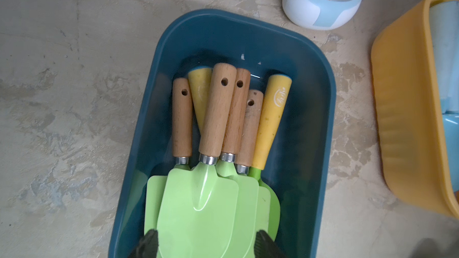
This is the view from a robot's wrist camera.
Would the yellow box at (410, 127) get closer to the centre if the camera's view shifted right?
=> yes
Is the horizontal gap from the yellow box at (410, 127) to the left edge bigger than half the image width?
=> yes
